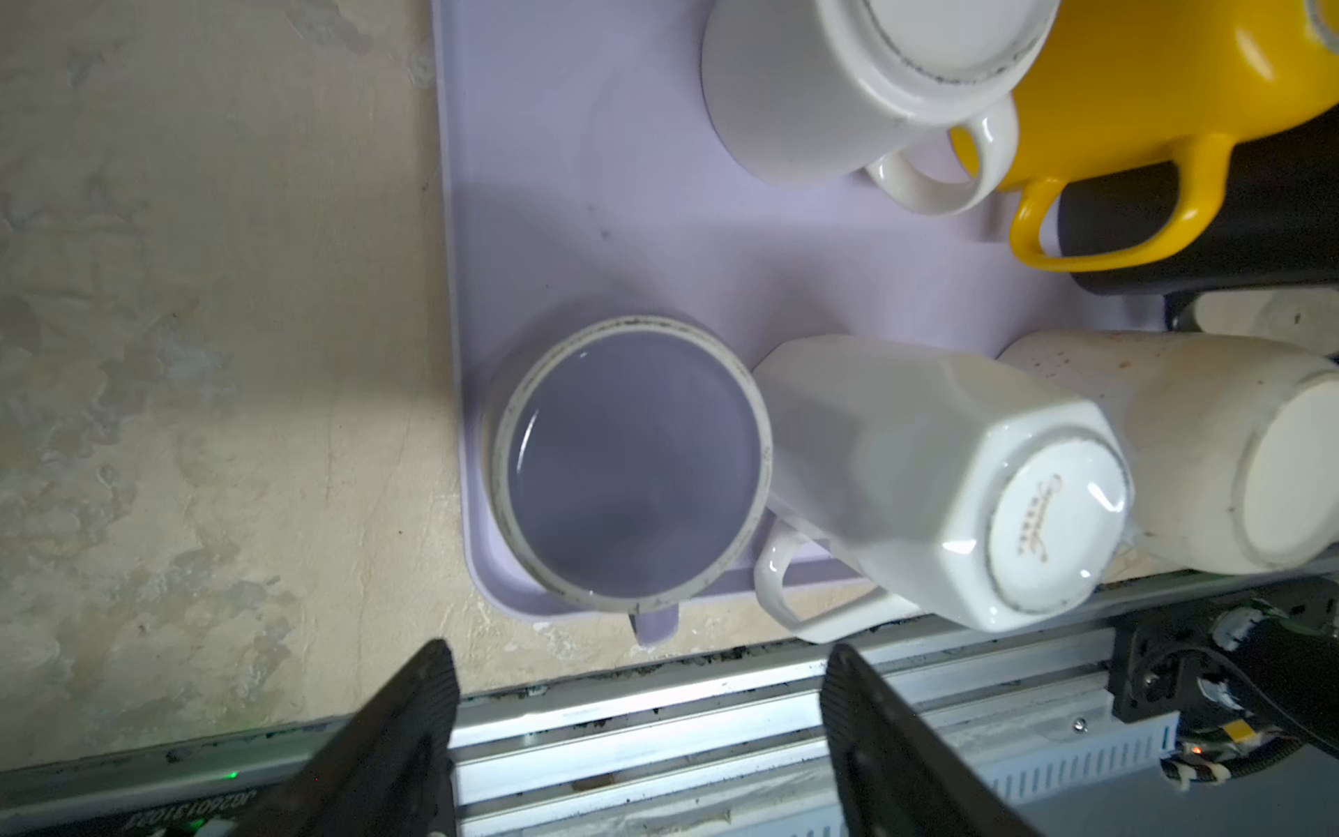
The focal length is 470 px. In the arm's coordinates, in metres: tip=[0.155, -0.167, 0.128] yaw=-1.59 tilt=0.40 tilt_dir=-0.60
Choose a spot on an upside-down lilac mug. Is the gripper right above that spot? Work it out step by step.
Upside-down lilac mug: pixel (626, 464)
Spot straight below the gripper: (612, 594)
Error right in the image ~ 0.004 m
Error up in the image ~ 0.032 m
Image right, in the arm's axes = (cos(yaw), sin(yaw)) = (cos(-1.59), sin(-1.59)) = (-0.019, -1.000)
Image up, in the arm's axes = (-sin(yaw), cos(yaw)) = (1.000, -0.019)
Move = error right * image right + error up * image up = 0.004 * (-0.019, -1.000) + 0.032 * (1.000, -0.019) = (0.032, -0.005) m
New position = tip + move = (0.155, -0.167) + (0.032, -0.005) = (0.187, -0.172) m
Length of the move = sqrt(0.032**2 + (-0.005)**2) = 0.032 m
Lined up (within 0.02 m)? 0.032 >= 0.02, so no
